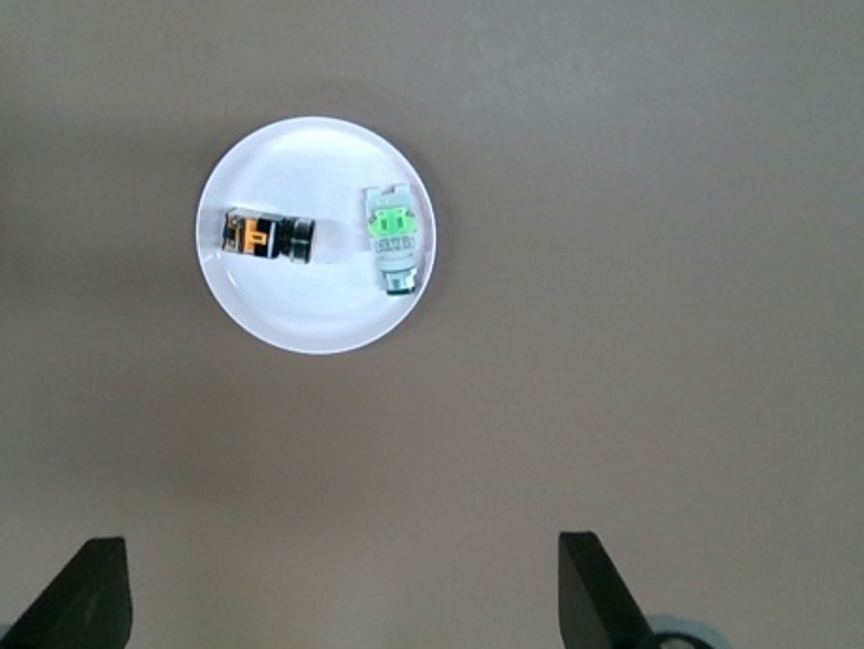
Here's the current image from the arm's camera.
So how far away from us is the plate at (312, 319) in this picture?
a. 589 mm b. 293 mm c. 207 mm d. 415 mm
a
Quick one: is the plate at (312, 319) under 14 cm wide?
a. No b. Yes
a
